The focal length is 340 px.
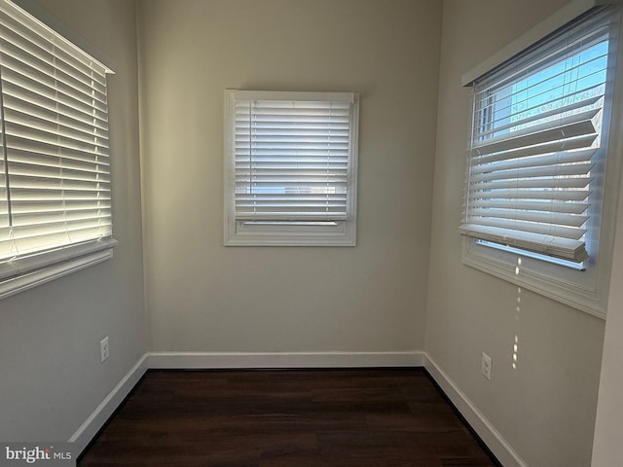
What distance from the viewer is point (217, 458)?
1.68 metres

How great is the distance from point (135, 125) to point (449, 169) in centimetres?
210

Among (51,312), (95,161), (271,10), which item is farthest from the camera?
(271,10)

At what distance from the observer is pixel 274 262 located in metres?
2.47

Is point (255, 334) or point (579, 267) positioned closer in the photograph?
point (579, 267)

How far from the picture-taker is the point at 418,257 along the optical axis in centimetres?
252

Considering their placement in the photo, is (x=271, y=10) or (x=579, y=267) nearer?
(x=579, y=267)

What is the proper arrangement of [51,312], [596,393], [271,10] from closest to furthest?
[596,393]
[51,312]
[271,10]

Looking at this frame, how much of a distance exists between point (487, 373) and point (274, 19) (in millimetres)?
2540

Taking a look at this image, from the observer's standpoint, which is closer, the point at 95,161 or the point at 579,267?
the point at 579,267

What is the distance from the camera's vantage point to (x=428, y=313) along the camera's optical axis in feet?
8.30

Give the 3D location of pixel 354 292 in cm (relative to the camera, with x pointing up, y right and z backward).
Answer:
(-44, 32, -252)

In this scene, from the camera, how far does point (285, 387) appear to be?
7.52 ft

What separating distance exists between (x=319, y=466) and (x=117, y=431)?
112 cm

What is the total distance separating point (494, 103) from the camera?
5.85ft

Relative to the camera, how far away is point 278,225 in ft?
8.01

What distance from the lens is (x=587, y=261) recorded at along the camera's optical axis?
1.21 meters

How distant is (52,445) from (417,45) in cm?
303

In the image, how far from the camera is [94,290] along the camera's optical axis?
1778 millimetres

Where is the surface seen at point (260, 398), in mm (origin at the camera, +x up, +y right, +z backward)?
(-1057, -328, -2168)

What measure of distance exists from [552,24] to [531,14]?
23 cm

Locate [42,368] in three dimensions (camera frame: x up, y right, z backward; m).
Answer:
(-0.56, -1.12, -1.41)

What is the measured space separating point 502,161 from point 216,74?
186 centimetres
